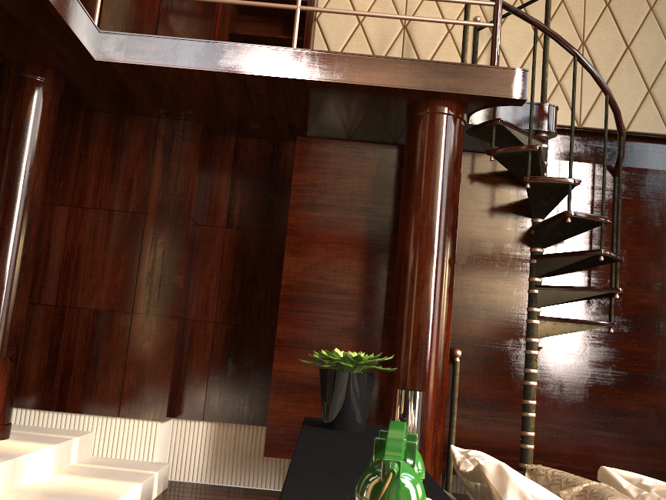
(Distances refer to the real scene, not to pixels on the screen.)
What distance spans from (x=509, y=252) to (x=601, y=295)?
1.73 ft

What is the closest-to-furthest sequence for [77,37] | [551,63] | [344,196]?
[77,37] < [344,196] < [551,63]

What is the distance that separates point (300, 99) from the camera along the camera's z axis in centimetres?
372

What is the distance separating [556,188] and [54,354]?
2.99 metres

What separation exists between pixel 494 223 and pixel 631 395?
1.19 meters

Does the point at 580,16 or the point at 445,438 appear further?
the point at 580,16

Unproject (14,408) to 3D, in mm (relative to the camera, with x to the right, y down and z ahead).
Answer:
(-1869, 927, 3978)

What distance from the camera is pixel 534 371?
3698 millimetres

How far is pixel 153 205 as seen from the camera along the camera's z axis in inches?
164

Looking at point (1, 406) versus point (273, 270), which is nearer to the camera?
point (1, 406)

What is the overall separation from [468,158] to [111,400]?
98.3 inches

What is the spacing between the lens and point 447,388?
3.70 m

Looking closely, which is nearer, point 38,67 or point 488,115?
point 38,67

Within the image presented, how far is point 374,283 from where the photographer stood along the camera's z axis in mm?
3786

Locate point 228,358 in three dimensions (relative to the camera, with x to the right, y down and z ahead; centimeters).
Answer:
(-65, 68, 426)

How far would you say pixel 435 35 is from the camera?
4610 millimetres

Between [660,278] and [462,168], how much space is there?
1254mm

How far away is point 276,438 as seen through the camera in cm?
365

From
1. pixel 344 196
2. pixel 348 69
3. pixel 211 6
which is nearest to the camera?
pixel 348 69

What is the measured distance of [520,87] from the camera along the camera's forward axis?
3460mm

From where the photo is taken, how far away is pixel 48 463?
3.32 metres

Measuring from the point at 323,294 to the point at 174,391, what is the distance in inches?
45.8

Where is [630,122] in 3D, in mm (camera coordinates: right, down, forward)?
(1972, -844, 4546)
